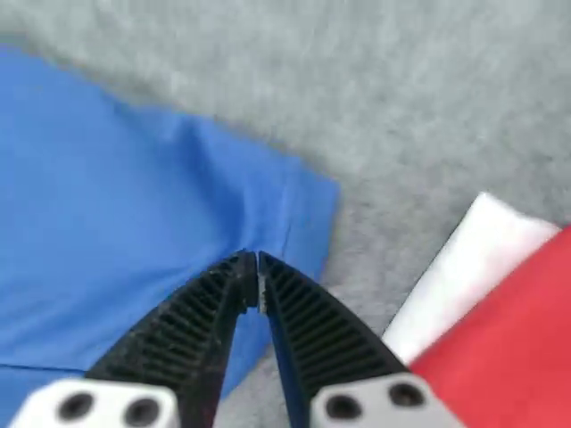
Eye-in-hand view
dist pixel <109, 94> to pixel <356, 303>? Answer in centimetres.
13.6 centimetres

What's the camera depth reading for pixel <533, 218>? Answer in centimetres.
17.9 centimetres

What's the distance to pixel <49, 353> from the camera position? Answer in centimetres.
17.5 centimetres

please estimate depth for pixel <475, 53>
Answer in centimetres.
15.7 centimetres

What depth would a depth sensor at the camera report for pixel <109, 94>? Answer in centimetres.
15.2 centimetres

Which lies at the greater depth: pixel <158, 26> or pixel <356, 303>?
pixel <356, 303>

